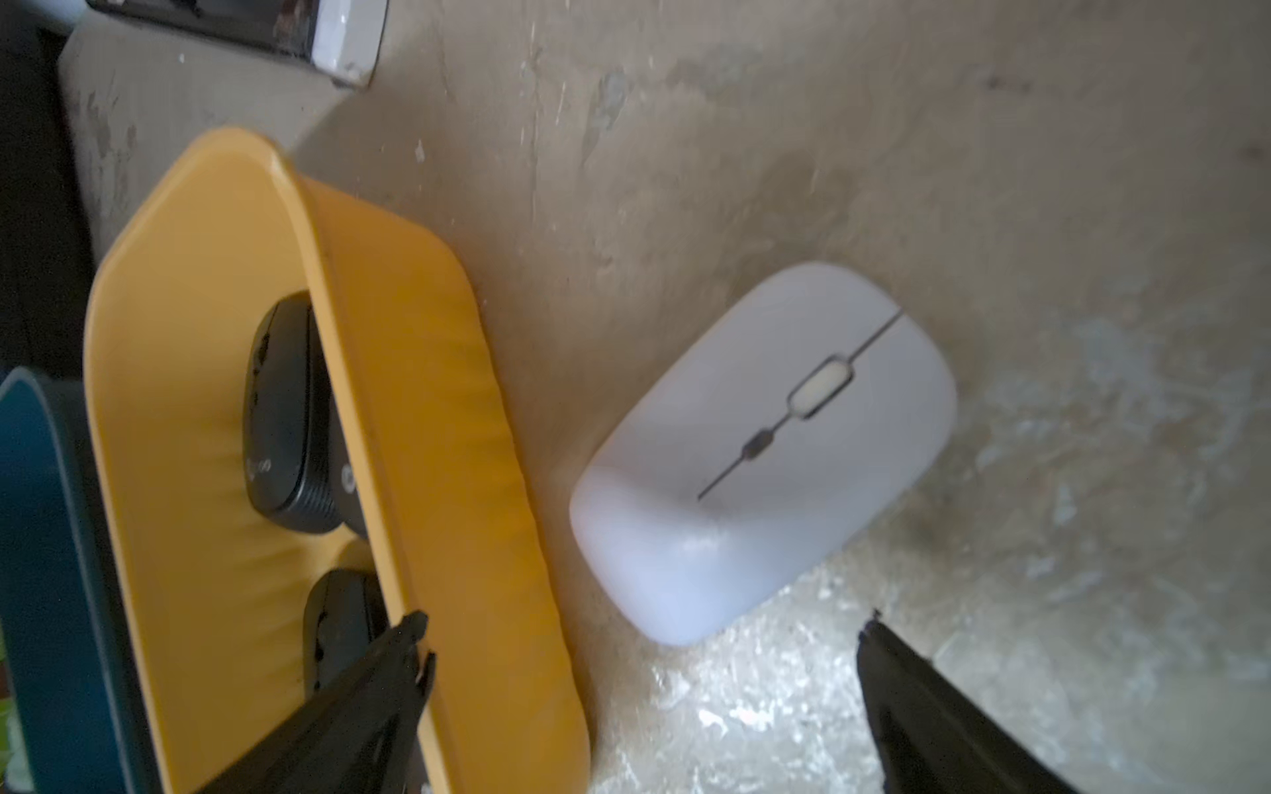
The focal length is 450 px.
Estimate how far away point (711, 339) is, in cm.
11.4
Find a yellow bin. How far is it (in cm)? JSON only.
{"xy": [240, 233], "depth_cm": 16.0}
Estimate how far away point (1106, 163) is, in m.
0.095
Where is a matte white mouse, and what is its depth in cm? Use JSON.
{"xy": [796, 420], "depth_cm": 10.3}
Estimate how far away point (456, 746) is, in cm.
10.5
